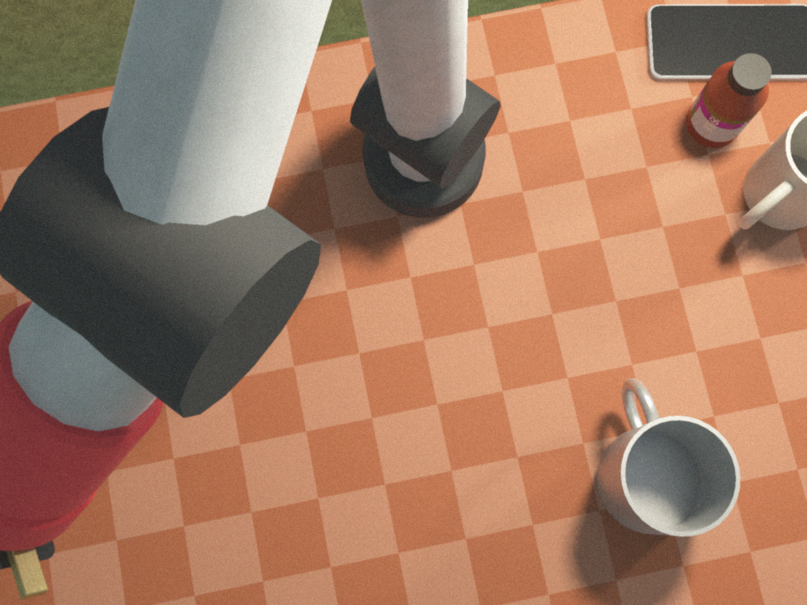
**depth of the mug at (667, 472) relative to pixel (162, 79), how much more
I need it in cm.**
49.5

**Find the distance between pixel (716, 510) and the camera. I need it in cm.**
73.3

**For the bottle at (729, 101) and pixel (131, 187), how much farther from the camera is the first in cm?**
46.7

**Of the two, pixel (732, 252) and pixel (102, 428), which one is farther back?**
pixel (732, 252)

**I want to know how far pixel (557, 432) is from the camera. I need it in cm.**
81.8

